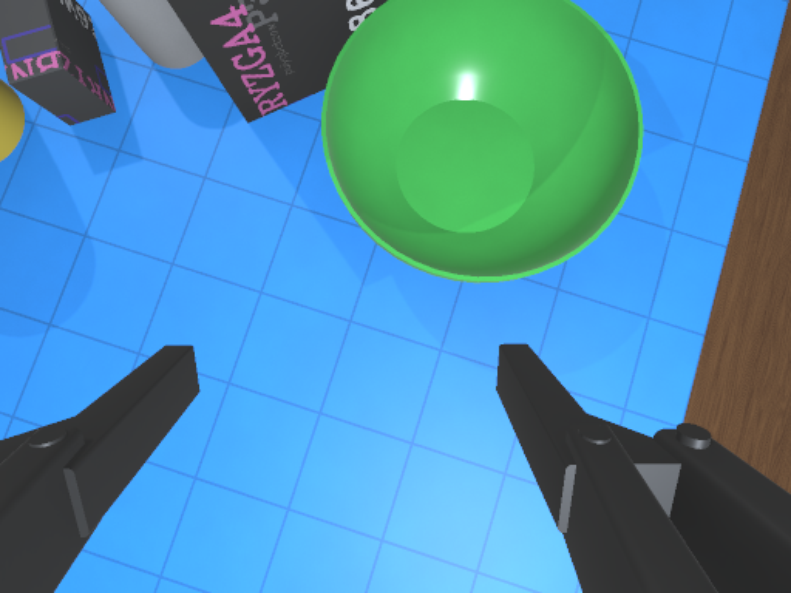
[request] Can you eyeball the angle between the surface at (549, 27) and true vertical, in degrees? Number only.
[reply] 16
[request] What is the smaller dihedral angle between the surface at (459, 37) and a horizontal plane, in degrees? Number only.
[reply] 54
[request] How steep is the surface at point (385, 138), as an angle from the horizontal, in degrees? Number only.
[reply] 37
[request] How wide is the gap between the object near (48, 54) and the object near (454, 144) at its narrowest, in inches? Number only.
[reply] 4.9
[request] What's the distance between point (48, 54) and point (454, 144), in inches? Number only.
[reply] 7.9
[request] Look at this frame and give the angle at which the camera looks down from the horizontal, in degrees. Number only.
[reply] 84
